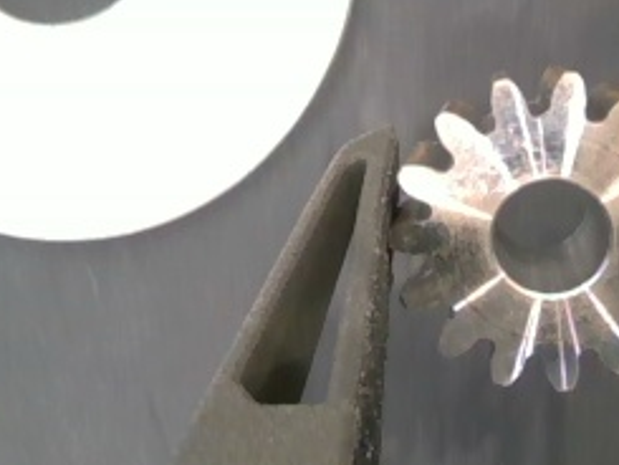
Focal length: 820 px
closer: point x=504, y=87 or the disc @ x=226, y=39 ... Point x=504, y=87
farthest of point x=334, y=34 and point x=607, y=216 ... Point x=334, y=34
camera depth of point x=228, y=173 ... 20 centimeters
